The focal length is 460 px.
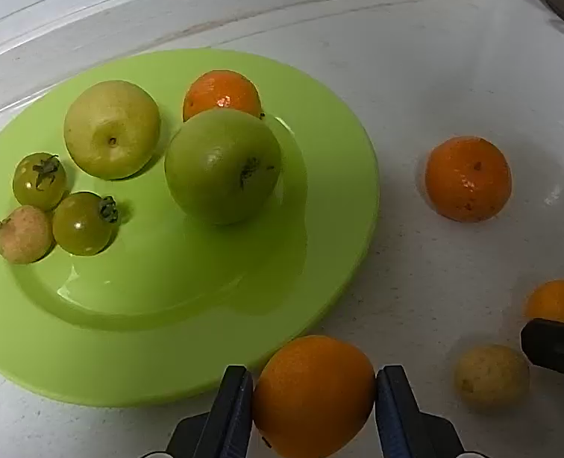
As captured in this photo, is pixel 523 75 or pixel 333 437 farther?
pixel 523 75

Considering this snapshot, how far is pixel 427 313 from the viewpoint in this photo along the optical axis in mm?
184

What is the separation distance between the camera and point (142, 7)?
0.965 feet

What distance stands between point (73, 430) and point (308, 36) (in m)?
0.296

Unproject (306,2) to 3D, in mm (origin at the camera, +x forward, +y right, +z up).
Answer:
(360, 19, 194)

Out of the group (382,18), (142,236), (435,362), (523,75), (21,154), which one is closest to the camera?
(435,362)

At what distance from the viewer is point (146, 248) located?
0.201m

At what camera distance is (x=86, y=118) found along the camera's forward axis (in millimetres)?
197

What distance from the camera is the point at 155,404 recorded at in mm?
146

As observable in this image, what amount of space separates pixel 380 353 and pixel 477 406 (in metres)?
0.045

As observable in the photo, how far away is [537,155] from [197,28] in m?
0.260

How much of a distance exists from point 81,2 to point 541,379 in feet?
1.162

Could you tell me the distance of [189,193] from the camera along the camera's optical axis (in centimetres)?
18.0

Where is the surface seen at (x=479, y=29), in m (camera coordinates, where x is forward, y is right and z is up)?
(0.347, 0.168, 0.178)

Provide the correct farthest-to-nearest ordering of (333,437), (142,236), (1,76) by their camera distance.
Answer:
(1,76) > (142,236) > (333,437)

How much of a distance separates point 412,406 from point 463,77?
270mm

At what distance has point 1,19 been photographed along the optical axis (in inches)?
9.88

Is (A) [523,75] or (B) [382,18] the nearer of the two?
(A) [523,75]

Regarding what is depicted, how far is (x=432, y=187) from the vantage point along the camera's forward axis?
0.663ft

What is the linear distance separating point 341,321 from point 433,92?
0.585 feet

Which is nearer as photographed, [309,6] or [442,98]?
[442,98]

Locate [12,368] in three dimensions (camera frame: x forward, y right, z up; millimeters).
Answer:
(150, -106, -51)

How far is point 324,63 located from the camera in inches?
11.80
